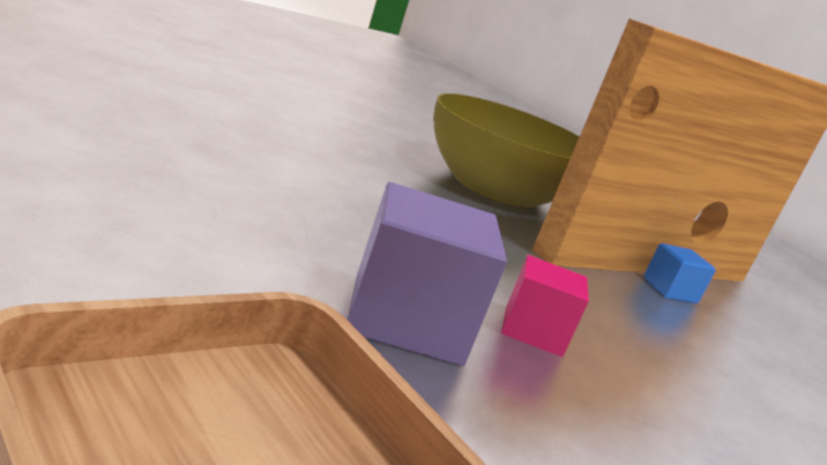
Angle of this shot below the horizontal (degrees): 20 deg
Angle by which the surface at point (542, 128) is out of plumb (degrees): 7 deg
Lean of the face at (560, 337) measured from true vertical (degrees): 0 deg
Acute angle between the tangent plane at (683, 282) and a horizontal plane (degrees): 90 deg
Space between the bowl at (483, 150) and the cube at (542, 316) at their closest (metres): 0.14 meters
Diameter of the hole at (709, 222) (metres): 0.03 meters
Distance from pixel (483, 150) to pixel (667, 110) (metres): 0.12 meters
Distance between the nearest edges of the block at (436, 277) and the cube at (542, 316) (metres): 0.02 meters
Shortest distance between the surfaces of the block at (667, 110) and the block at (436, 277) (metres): 0.11 meters
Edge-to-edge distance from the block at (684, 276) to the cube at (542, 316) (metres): 0.12 meters
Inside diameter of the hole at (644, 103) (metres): 0.02 meters
